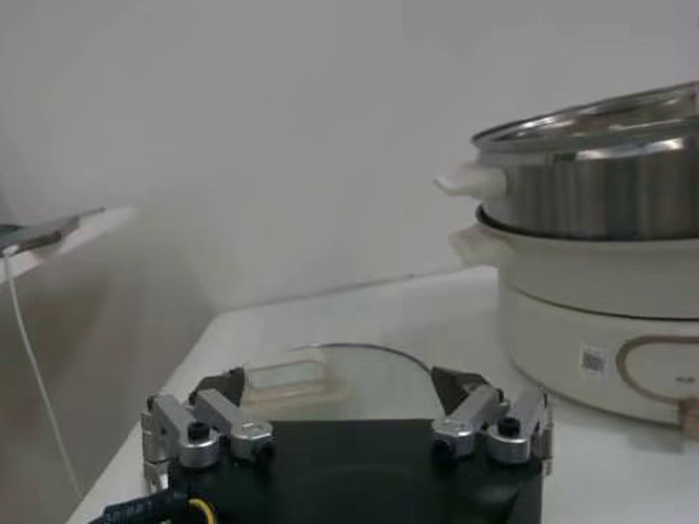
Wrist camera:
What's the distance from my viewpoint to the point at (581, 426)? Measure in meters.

0.374 m

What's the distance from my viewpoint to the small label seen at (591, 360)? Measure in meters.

0.365 m

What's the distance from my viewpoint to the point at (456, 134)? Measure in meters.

0.699 m

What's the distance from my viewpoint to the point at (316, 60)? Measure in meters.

0.672 m

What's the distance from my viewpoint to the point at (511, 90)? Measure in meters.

0.680 m

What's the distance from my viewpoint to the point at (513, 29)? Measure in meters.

0.656 m

